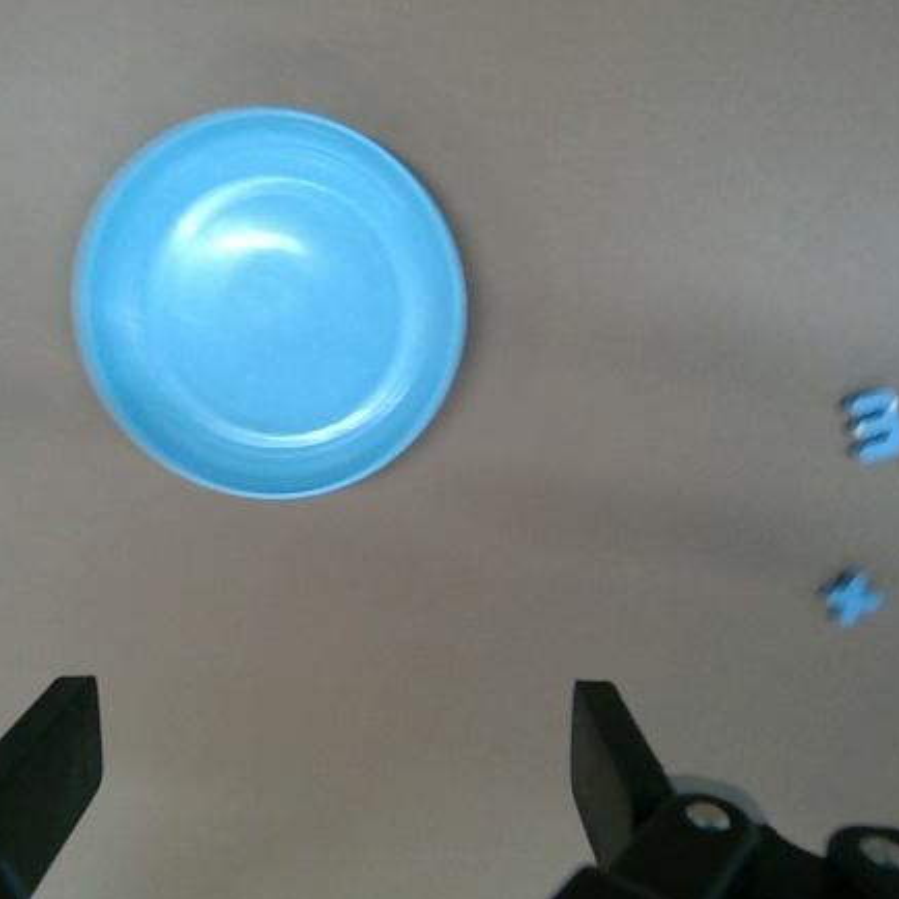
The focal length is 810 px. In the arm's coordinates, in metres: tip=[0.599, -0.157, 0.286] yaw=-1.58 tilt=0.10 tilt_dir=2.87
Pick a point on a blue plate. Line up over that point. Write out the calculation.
Blue plate: at (270, 288)
Going straight down, the gripper lands at: (379, 445)
Gap right in the image ~ -0.057 m
Gap up in the image ~ 0.083 m
Image right, in the arm's axes = (cos(yaw), sin(yaw)) = (cos(-1.58), sin(-1.58)) = (-0.009, -1.000)
Image up, in the arm's axes = (-sin(yaw), cos(yaw)) = (1.000, -0.009)
Move = gap right * image right + gap up * image up = -0.057 * (-0.009, -1.000) + 0.083 * (1.000, -0.009) = (0.084, 0.056) m
Target = tip + move = (0.599, -0.157) + (0.084, 0.056) = (0.683, -0.101) m
Distance to move = sqrt(0.084**2 + 0.056**2) = 0.101 m
Lined up before the move (within 0.02 m)? 0.101 >= 0.02, so no
